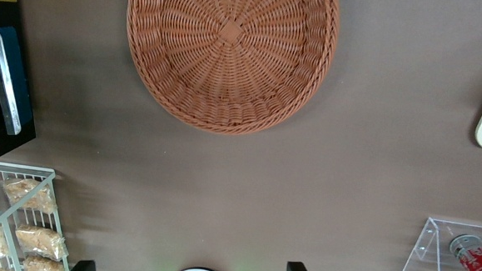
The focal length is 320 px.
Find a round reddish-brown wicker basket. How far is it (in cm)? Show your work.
Pixel: (233, 37)
Edges: (130, 46), (335, 46)
Apparent size = 335 − 130 = 205 px
Actual size ≈ 28.9 cm
Depth = focal length × actual size ÷ apparent size = 320 × 28.9 ÷ 205 = 45.1 cm
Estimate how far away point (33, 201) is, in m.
0.662
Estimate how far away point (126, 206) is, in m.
0.682
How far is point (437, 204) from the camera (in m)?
0.575
